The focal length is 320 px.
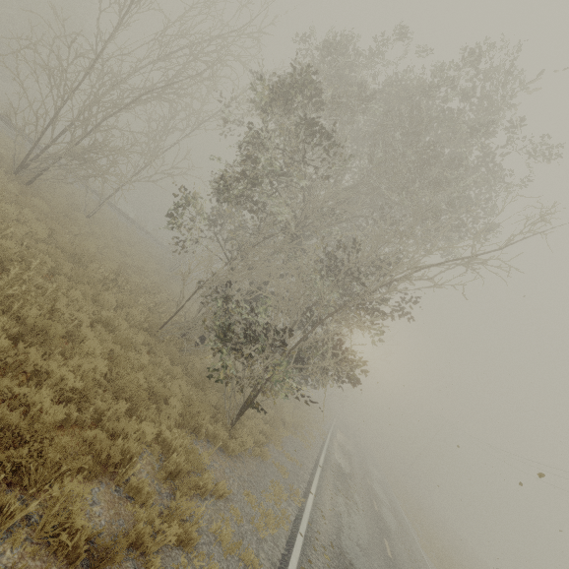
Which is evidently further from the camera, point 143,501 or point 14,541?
point 143,501

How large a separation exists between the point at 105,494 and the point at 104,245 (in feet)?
50.1

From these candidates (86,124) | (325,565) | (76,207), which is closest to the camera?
(325,565)

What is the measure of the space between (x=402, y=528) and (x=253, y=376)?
55.3ft

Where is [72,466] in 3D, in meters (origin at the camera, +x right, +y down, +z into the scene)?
(-2.85, 2.43, 4.30)

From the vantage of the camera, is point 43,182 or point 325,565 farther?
point 43,182

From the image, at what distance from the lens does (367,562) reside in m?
10.1

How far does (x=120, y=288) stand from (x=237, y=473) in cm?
836

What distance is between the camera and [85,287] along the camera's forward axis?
9.05 meters

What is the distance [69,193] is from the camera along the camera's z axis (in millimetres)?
19262

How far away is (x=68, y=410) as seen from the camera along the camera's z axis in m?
5.35

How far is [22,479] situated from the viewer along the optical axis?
3.92 m

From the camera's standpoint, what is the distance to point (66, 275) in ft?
31.8

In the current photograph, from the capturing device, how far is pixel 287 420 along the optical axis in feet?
56.3

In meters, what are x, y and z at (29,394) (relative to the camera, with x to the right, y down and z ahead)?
(-3.90, 1.66, 4.83)

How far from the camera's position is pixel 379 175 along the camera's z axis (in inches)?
527

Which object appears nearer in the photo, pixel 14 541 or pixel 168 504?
pixel 14 541

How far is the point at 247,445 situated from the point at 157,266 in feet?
63.7

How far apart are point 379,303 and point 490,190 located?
26.5ft

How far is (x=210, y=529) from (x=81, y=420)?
3019 mm

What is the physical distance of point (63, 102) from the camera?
12982 mm

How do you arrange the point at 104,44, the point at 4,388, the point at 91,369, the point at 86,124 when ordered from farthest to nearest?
the point at 86,124, the point at 104,44, the point at 91,369, the point at 4,388
